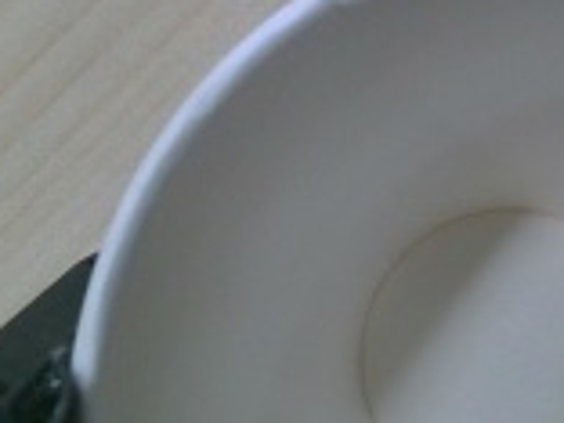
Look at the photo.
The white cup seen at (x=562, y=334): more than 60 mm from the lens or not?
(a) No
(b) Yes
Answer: (b)
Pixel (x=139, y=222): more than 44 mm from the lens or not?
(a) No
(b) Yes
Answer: (b)
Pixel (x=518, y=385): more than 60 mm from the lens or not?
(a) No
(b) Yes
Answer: (b)
